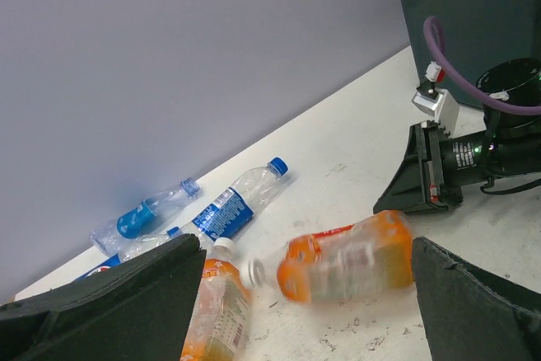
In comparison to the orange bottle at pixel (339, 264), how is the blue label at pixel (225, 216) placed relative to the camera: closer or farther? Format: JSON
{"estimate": "farther"}
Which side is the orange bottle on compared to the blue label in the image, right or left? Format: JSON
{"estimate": "right"}
